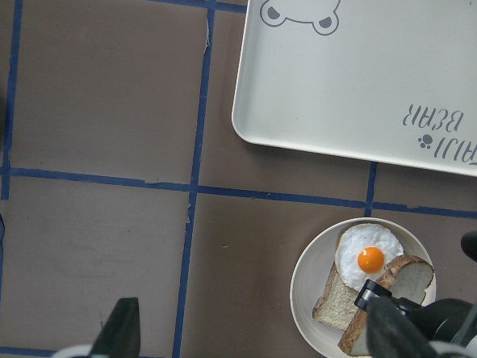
### lateral offset of the thin slice at pixel (333, 305) from the gripper fingers in mm? Use signs: + is left.
-135

### Advance the TCP 500 millimetres along its approach direction: would it remain short of the thin slice at pixel (333, 305)? (Y/N)
N

